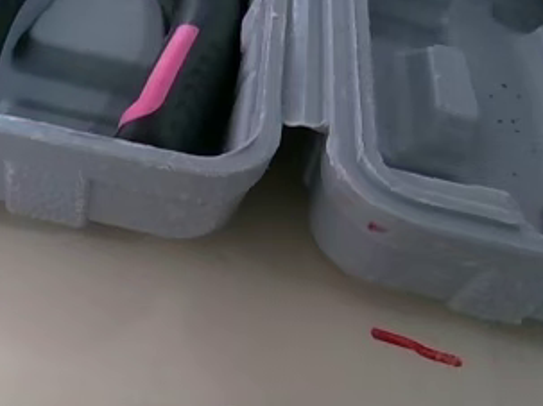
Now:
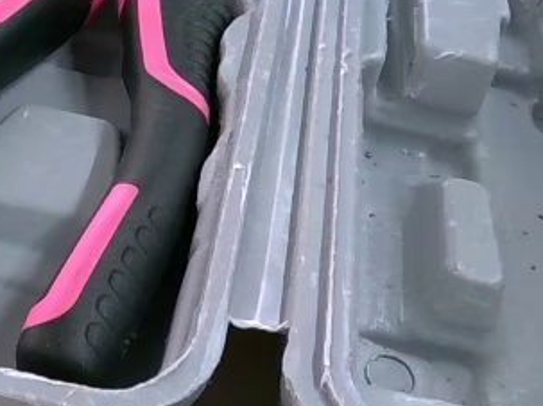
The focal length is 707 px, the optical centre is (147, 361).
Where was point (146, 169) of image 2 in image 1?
[201, 15]
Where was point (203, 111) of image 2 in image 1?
out of view
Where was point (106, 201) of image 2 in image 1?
[174, 36]
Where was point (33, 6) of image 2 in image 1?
out of view
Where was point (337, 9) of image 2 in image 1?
out of view
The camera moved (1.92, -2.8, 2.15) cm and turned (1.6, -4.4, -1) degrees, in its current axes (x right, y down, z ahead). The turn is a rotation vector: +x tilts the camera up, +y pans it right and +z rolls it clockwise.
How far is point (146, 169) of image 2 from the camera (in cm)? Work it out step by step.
Match in image 1: (201, 15)
Lens distortion: small
With the camera's turn undone = (201, 15) rotated by (-1.6, 4.4, 1) degrees = (261, 38)
Parallax in y = 38 − 169 = -131 px
Pixels from centre = 38 − 361 = -323 px
Depth = (focal length × move down − pixels from centre × move ahead) / parallax = (707 × (-2.8) − (-323) × 2.15) / (-131) = (-1979.6 − (-694.45)) / (-131) = -1285.15 / (-131) = 9.8 cm
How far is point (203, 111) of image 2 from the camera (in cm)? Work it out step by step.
Match in image 1: out of view, so can't triangulate
Depth by eye ≈ 10.7 cm
